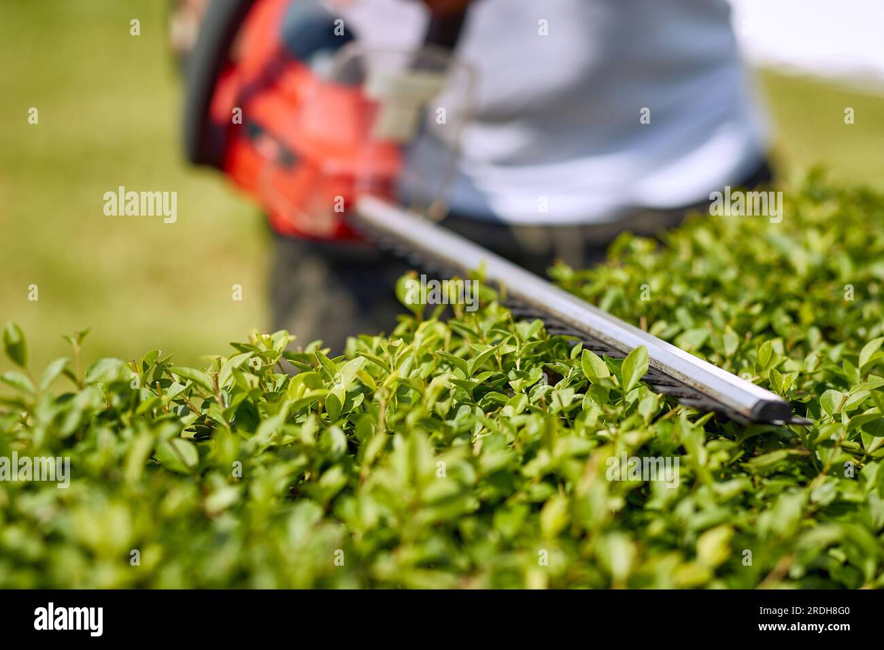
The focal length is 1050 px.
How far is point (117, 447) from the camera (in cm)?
45.5
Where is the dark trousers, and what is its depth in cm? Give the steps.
Position in the image: (373, 272)
Opposite edges: (270, 300), (769, 180)
Span in pixels = √((769 - 270)² + (300 - 180)²) = 513 px
Actual span ≈ 44.0 cm
Depth = focal length · actual span / span in pixels = 1050 · 44.0 / 513 = 90.1 cm
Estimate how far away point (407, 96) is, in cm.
78.6
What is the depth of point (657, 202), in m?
0.92
